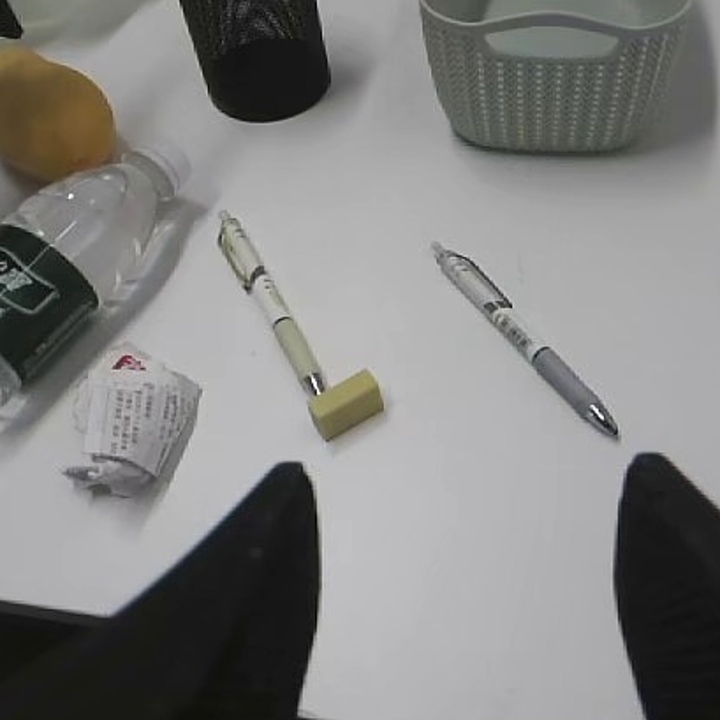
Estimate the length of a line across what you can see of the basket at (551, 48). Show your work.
Physical size ≈ 13.0 cm
Opposite edges: (428, 54), (676, 54)
Size in pixels = 676 − 428 = 248 px
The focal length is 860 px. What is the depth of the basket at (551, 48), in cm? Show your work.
Depth = focal length × physical size / size in pixels = 860 × 13.0 / 248 = 45.1 cm
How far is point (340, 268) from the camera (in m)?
0.46
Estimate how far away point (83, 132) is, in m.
0.47
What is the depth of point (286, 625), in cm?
10.3
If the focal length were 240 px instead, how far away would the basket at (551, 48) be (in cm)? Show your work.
Depth = focal length × physical size / size in pixels = 240 × 13.0 / 248 = 12.6 cm
